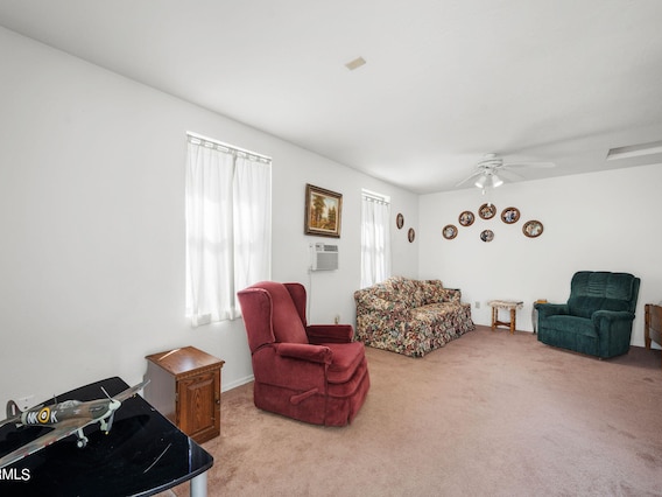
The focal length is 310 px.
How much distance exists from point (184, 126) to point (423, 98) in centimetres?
206

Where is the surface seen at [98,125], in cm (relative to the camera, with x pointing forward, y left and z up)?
(214, 165, 87)

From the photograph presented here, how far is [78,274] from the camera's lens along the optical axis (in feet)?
6.66

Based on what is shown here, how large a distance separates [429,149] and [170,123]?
115 inches

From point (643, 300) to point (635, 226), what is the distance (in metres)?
1.07

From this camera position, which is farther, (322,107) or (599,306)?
(599,306)

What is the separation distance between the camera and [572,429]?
2.43 meters

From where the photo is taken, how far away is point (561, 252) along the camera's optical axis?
527 cm

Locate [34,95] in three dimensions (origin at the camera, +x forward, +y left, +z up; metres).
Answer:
(1.87, 1.85, 0.96)

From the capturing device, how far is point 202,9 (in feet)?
5.55

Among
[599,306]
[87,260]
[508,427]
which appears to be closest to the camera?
[87,260]

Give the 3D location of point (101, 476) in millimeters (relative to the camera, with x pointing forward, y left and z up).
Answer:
(936, 709, -704)

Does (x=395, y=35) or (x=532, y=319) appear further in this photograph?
(x=532, y=319)

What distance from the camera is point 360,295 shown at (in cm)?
461

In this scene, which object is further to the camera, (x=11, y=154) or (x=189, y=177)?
(x=189, y=177)

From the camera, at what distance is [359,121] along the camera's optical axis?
10.2 feet

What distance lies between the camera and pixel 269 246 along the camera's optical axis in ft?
11.0

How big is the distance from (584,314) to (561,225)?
150 cm

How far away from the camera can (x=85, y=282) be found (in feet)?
6.76

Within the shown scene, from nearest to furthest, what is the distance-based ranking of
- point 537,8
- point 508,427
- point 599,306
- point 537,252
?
point 537,8 < point 508,427 < point 599,306 < point 537,252

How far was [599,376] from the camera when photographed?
3.50m

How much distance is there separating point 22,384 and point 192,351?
1.01 meters

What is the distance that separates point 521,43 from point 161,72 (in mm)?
2461
